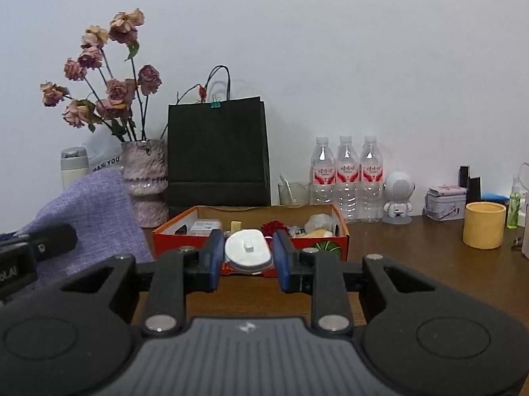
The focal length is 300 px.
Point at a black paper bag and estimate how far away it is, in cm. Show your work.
Position in the image: (217, 151)
Endpoints: (167, 142), (267, 134)
Span in pixels = √((267 − 167)² + (142 − 134)²) = 100 px
Physical span ≈ 25.0 cm
Depth = focal length × physical span ÷ span in pixels = 300 × 25.0 ÷ 100 = 75.0 cm
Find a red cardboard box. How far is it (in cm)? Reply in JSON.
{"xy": [168, 240], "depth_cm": 46.6}
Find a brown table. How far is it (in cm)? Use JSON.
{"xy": [435, 252], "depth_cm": 46.1}
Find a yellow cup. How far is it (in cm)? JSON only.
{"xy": [483, 224], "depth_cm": 42.1}
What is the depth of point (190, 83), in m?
0.803
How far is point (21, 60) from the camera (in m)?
0.932
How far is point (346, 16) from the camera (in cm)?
70.4
